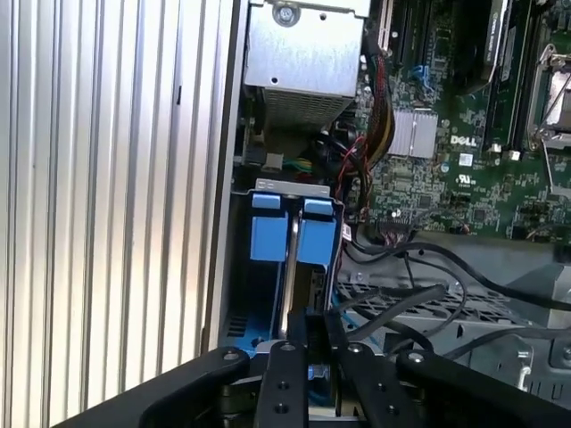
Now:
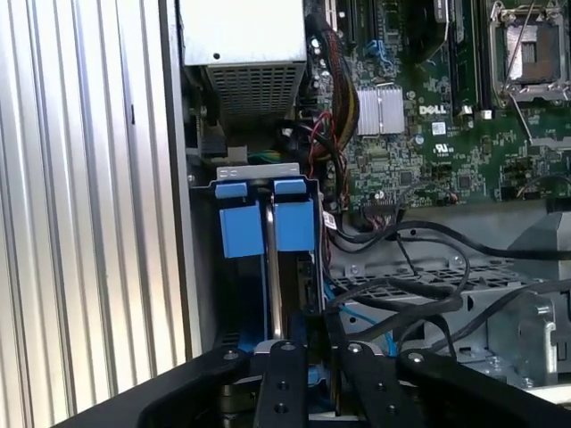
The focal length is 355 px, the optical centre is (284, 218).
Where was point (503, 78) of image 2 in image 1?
[539, 122]
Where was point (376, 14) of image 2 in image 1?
[427, 39]
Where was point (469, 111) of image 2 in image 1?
[498, 149]
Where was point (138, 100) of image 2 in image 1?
[186, 83]
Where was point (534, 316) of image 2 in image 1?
[515, 357]
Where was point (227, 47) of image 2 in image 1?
[285, 73]
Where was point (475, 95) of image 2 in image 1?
[507, 135]
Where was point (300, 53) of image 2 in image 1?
[350, 89]
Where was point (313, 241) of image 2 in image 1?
[330, 256]
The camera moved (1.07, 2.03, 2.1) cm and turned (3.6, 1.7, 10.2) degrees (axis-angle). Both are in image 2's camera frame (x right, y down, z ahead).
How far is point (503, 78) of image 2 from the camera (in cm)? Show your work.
Match in image 1: (539, 122)
Lens distortion: small
With the camera's turn undone = (539, 122) rotated by (-3.6, -1.7, -10.2) degrees = (501, 106)
Disparity in y = 106 - 78 = 28 px
Pixels from centre = 106 - 218 = -112 px
Depth = (focal length * move down - pixels from centre * move ahead) / disparity = (355 * 2.03 - (-112) * 2.1) / 28 = (720.65 - (-235.2)) / 28 = 955.85 / 28 = 34.1 cm
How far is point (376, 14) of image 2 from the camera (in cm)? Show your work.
Match in image 1: (427, 39)
Lens distortion: small
With the camera's turn undone = (427, 39) rotated by (-3.6, -1.7, -10.2) degrees = (380, 47)
Disparity in y = 47 - 14 = 33 px
Pixels from centre = 47 - 218 = -171 px
Depth = (focal length * move down - pixels from centre * move ahead) / disparity = (355 * 2.03 - (-171) * 2.1) / 33 = (720.65 - (-359.1)) / 33 = 1079.75 / 33 = 32.7 cm
